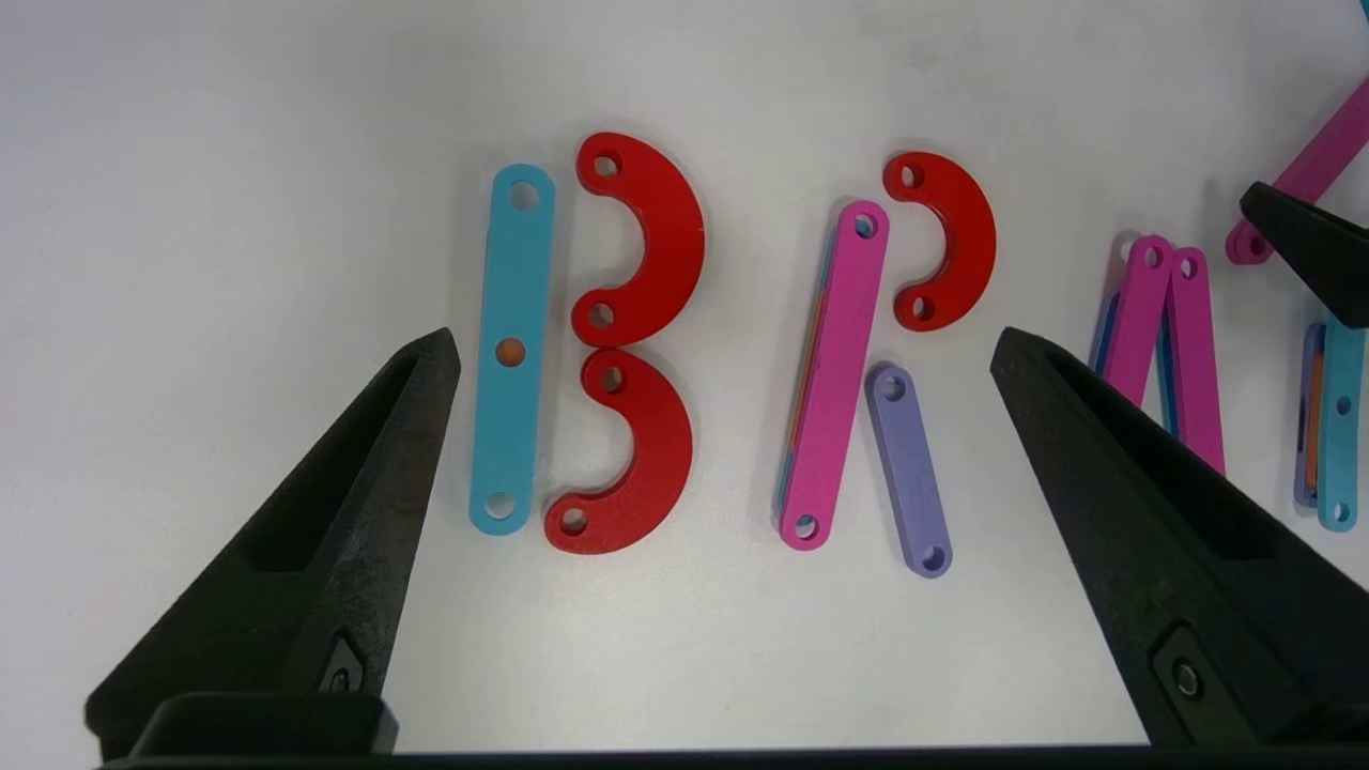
- In a left-right flipped copy of this picture, which side would the pink strip located at x=858, y=249 be on relative to the blue strip located at x=520, y=226, right or left?
- Left
- After rotating the photo 90 degrees clockwise, is the pink strip located at x=858, y=249 higher or lower than the blue strip located at x=520, y=226?
- Lower
